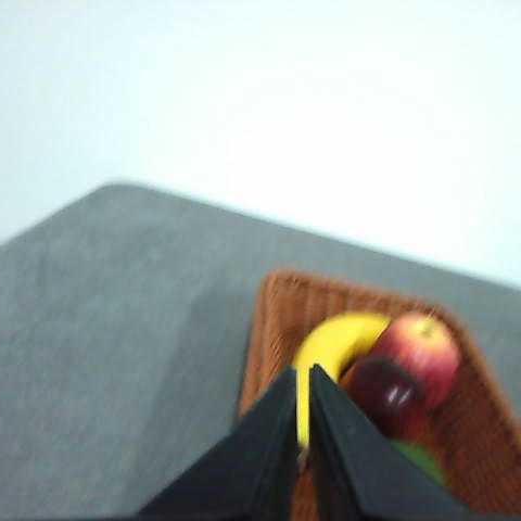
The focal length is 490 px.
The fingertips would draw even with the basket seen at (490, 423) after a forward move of 19.2 cm.
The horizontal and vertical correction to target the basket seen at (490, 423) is 13.5 cm to the right and 16.7 cm down.
